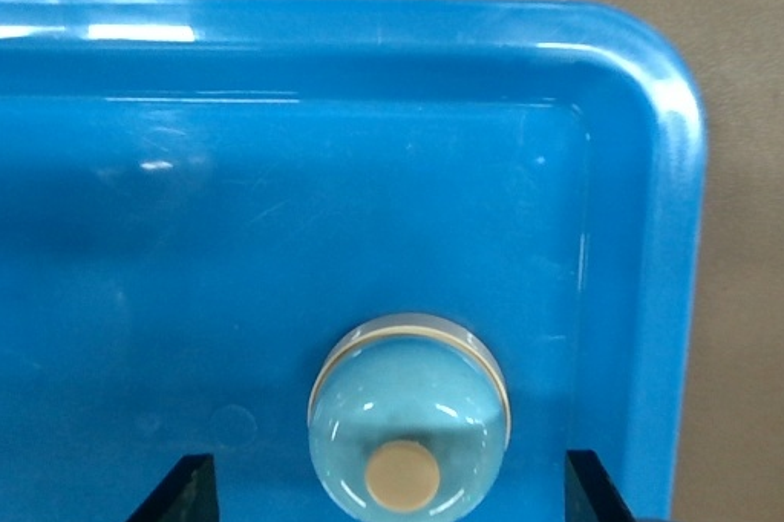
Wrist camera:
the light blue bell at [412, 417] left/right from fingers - right by 0.006 metres
